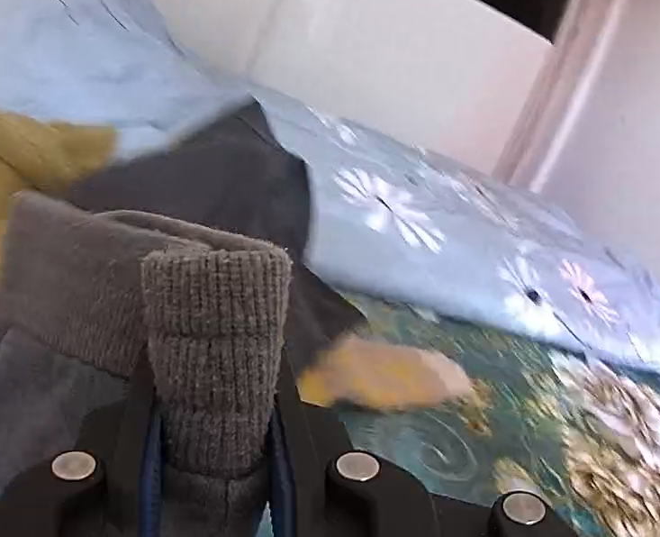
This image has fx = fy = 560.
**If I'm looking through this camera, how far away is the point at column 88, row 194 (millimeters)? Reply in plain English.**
Approximately 406 millimetres.

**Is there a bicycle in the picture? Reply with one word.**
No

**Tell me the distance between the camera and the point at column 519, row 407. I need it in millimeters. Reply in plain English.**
It's roughly 630 millimetres from the lens.

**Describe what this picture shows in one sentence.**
A black gripper holds a ribbed grey-brown piece of fabric among other clothes, with light-blue and green floral bedding behind it.

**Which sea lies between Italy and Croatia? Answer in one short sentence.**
The Adriatic Sea lies between Italy and Croatia.

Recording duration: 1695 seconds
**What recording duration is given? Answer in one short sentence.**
The recording duration is 1695 seconds.

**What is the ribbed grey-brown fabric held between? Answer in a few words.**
The black gripper's jaws

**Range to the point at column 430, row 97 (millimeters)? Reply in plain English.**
That's 1871 millimetres.

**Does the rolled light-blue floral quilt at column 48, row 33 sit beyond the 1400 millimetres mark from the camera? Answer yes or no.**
no

